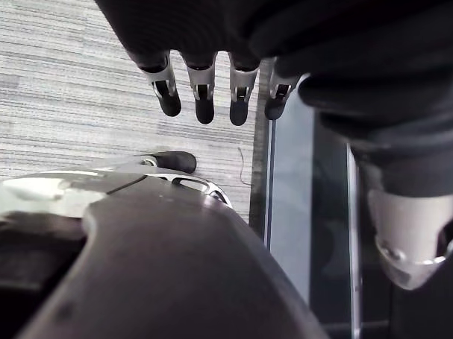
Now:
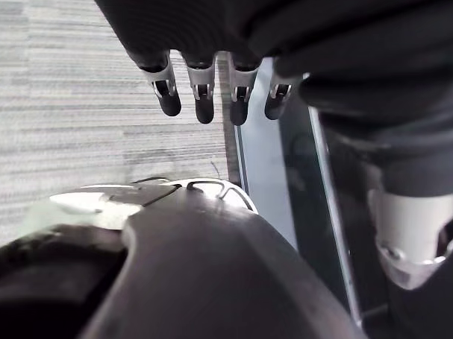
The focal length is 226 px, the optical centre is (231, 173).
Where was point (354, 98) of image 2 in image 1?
on the gripper
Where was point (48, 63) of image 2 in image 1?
[105, 26]
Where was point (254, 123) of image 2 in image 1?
[290, 114]
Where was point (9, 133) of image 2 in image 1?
[58, 84]
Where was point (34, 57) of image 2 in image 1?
[93, 18]
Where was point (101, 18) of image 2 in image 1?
out of view
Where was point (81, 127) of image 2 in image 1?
[124, 91]
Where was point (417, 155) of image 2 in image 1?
on the gripper
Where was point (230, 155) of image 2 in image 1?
[257, 144]
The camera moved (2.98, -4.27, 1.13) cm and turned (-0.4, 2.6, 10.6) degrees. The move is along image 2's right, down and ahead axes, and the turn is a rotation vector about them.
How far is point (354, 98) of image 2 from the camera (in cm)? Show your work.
Same point in image 1: it moves with the camera, so can't triangulate
Estimated depth ≈ 6.2 cm
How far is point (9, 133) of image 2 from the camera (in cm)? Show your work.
Same point in image 1: (58, 84)
Lens distortion: small
With the camera's turn undone = (58, 84) rotated by (0.4, -2.6, -10.6) degrees = (26, 114)
Disparity in y = 114 - 133 = -19 px
Pixels from centre = 114 - 173 = -59 px
Depth = (focal length · move down - pixels from centre · move ahead) / disparity = (226 · (-4.27) - (-59) · 1.13) / (-19) = (-965.02 - (-66.67)) / (-19) = -898.35 / (-19) = 47.3 cm
